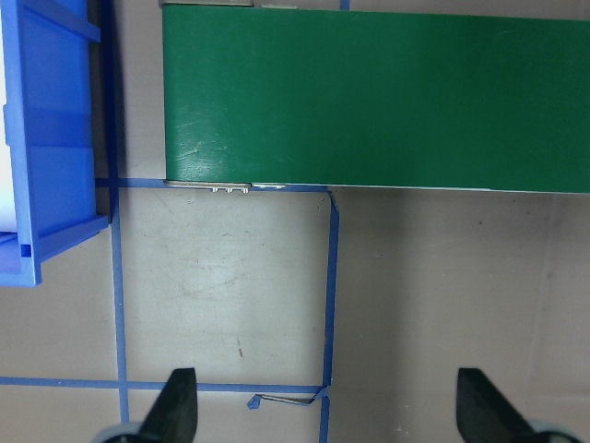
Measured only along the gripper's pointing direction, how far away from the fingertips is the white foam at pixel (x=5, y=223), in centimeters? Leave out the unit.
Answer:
28.0
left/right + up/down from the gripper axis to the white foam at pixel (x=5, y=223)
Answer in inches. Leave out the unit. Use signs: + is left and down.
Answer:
(12.4, -1.0)
